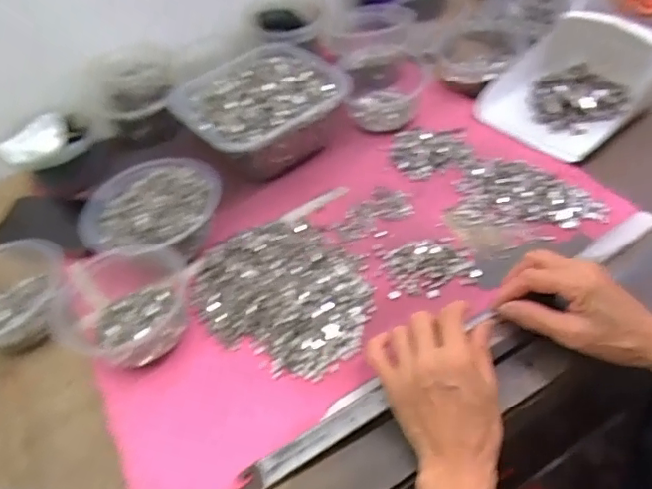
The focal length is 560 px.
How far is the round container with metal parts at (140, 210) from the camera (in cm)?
58.8
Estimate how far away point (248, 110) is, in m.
0.642
